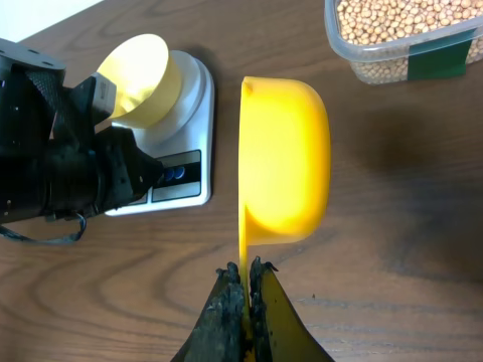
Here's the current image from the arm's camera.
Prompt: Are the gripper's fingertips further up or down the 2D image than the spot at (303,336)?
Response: up

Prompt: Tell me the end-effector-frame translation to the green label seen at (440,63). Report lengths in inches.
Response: right 7.1; up 1.8; forward 9.3

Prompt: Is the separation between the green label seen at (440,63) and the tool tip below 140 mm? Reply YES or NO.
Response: NO

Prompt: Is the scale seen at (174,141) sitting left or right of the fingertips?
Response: left

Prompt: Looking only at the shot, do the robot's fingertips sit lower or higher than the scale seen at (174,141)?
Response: lower

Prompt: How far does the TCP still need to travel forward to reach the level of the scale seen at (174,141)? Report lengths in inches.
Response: 12.0

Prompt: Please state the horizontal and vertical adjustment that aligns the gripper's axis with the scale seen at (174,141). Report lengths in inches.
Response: left 3.0; down 2.0

